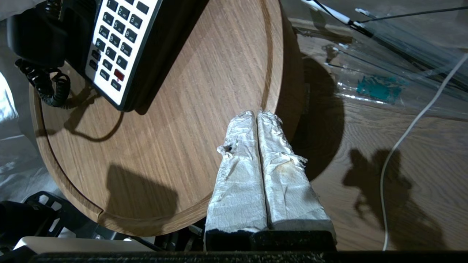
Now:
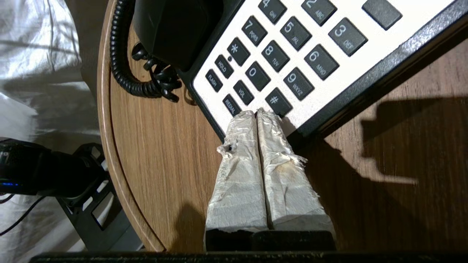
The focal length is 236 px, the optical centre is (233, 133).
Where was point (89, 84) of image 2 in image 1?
[28, 135]
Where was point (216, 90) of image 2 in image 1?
[99, 71]
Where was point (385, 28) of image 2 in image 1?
[146, 11]
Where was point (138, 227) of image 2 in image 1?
[79, 203]
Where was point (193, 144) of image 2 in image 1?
[105, 122]
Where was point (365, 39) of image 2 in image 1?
[142, 17]
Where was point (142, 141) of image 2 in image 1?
[72, 140]
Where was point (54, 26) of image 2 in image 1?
out of view
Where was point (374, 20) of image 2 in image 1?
[142, 9]
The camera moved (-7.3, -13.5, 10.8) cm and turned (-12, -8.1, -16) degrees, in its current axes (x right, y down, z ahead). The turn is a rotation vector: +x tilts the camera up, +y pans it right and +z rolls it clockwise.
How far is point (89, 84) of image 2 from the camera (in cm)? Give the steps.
Same point in image 1: (28, 135)
Lens distortion: small
Without the rotation = (28, 135) rotated by (12, 8.1, 16) degrees = (86, 38)
Parallax in y = 38 - 84 = -46 px
Pixels from centre = 38 - 133 = -95 px
Depth = (focal length * move down - pixels from centre * move ahead) / parallax = (236 * (-13.5) - (-95) * 10.8) / (-46) = (-3186 - (-1026)) / (-46) = -2160 / (-46) = 47.0 cm
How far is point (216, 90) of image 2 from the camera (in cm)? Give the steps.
Same point in image 1: (99, 71)
Lens distortion: small
Without the rotation = (99, 71) rotated by (12, 8.1, 16) degrees = (159, -12)
Parallax in y = -12 - 90 = -102 px
Pixels from centre = -12 - 133 = -145 px
Depth = (focal length * move down - pixels from centre * move ahead) / parallax = (236 * (-13.5) - (-145) * 10.8) / (-102) = (-3186 - (-1566)) / (-102) = -1620 / (-102) = 15.9 cm
